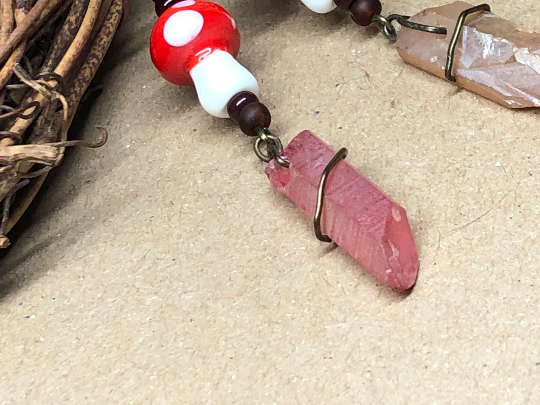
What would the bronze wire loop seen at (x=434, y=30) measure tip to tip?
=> 1.6 centimeters
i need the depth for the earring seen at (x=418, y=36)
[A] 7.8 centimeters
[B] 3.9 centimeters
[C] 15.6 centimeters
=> [C]
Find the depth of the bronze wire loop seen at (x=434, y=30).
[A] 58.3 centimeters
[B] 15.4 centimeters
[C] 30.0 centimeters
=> [B]
